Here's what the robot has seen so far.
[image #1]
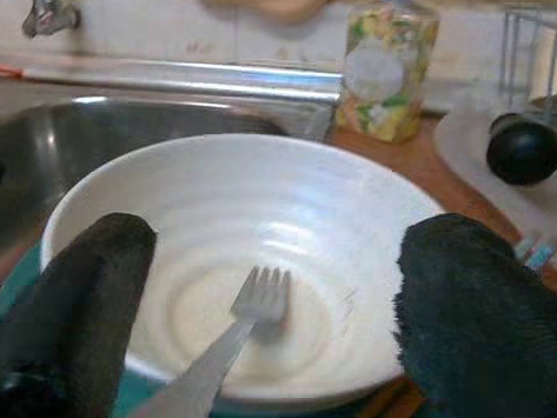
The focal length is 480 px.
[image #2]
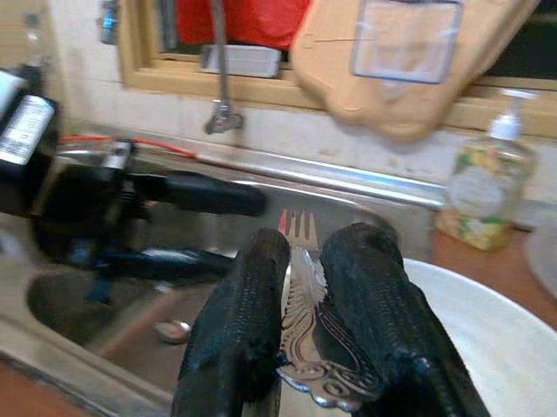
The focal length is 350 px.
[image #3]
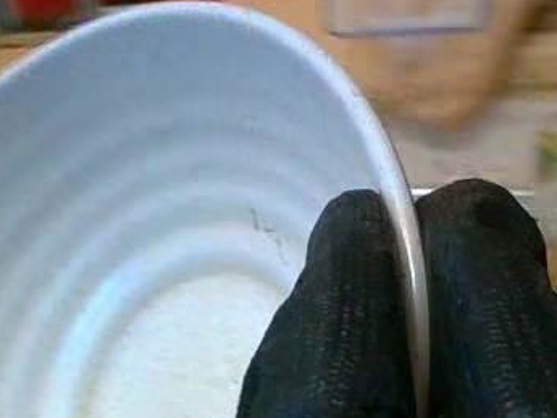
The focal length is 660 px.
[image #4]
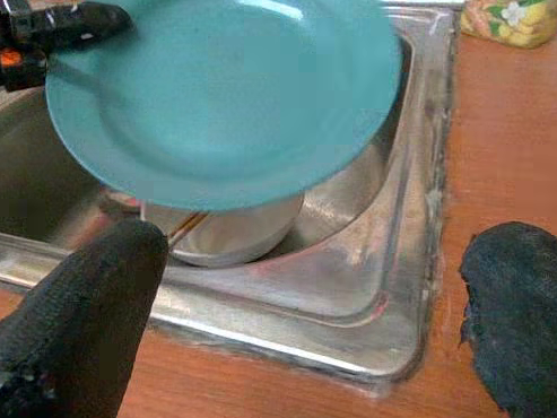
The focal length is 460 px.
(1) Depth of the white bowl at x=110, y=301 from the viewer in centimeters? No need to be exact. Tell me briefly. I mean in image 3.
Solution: Around 18 cm.
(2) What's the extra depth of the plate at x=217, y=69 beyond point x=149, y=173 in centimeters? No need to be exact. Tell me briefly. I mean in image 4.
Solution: 5 cm, approximately.
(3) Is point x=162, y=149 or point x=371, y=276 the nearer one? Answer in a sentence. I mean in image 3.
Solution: That would be point x=371, y=276.
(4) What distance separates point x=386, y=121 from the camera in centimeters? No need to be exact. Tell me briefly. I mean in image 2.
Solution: Approximately 54 cm.
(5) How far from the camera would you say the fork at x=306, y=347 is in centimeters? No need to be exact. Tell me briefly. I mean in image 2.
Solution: Estimated at 7 cm.
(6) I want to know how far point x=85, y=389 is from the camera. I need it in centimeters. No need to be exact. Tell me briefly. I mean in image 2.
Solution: 23 cm, roughly.
